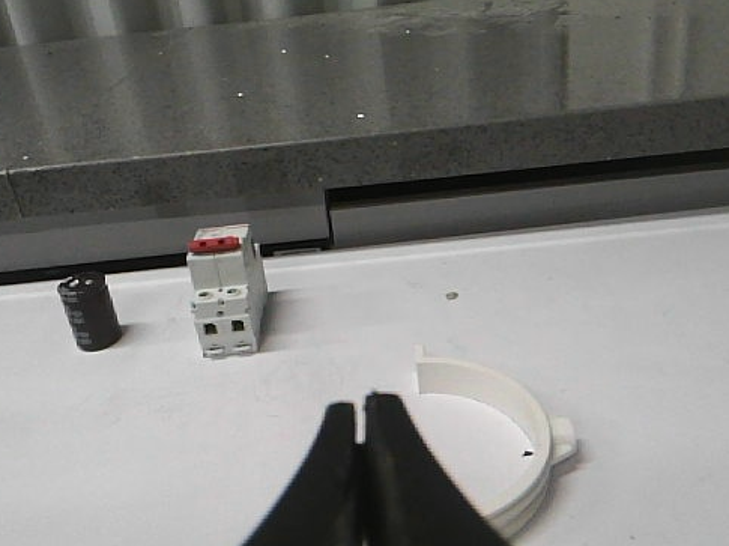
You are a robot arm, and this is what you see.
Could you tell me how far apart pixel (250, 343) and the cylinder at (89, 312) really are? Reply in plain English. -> Around 4.4 in.
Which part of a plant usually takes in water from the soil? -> The roots
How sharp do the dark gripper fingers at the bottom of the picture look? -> The gripper fingers look blurry and out of focus.
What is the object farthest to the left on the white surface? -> A black cylindrical capacitor
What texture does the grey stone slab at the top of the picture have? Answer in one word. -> Speckled
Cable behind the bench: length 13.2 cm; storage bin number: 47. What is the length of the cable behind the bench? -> The cable behind the bench is 13.2 cm long.
